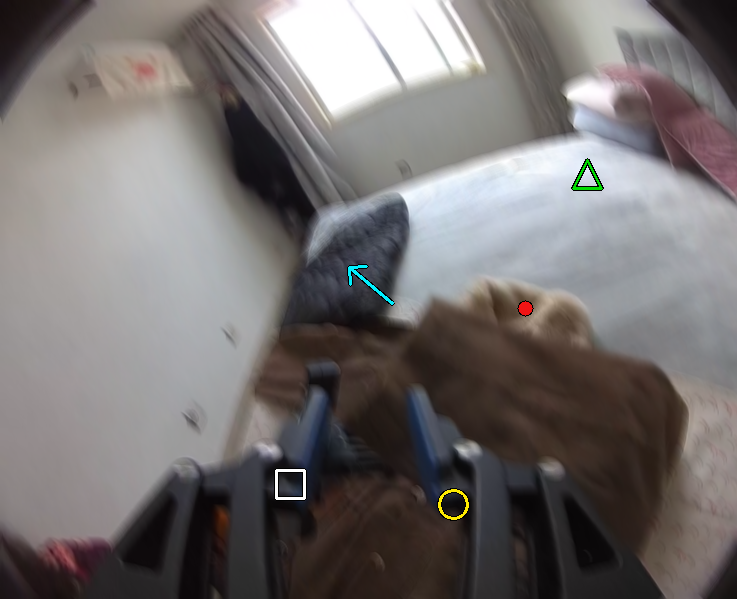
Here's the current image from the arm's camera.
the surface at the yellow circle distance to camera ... 6.6 cm
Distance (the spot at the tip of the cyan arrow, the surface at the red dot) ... 52.2 cm
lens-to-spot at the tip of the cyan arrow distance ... 81.3 cm
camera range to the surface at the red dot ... 42.0 cm
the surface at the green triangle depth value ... 68.9 cm
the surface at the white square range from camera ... 7.1 cm
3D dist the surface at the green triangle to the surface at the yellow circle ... 112.6 cm
